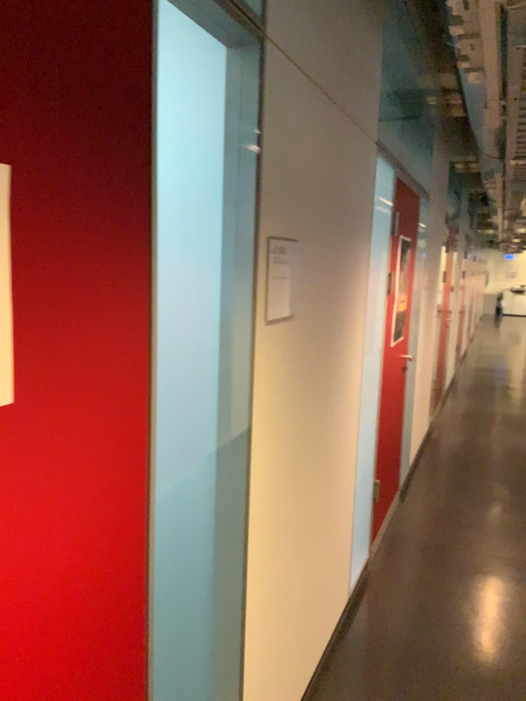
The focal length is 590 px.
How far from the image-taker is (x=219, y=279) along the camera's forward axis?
56.5 inches

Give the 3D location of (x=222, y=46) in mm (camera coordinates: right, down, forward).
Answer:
(-90, -669, 1327)

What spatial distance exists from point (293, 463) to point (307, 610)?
62 centimetres

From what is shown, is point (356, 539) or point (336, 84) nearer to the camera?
point (336, 84)

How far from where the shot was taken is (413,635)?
2646 mm

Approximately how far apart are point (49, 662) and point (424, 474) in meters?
4.31

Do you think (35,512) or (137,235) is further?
(137,235)

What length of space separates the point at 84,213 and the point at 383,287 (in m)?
2.30

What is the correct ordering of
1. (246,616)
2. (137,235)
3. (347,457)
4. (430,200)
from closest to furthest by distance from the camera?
(137,235)
(246,616)
(347,457)
(430,200)

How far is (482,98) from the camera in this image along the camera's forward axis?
233 centimetres

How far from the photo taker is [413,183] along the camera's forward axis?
13.6ft

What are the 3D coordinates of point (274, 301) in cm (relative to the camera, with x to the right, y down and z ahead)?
(3, -11, 154)

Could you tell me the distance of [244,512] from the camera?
1.52 meters

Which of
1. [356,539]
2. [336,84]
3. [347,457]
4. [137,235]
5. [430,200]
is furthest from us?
[430,200]

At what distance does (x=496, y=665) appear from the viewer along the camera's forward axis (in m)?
2.49

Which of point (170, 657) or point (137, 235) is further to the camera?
point (170, 657)

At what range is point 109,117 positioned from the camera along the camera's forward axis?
848mm

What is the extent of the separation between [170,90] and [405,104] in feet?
11.7

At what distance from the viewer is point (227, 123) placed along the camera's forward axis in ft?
4.61

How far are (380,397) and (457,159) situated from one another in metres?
2.41

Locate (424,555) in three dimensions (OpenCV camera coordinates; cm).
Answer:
(93, 122, 337)

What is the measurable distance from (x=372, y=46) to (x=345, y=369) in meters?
1.24

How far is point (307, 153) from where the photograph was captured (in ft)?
5.48
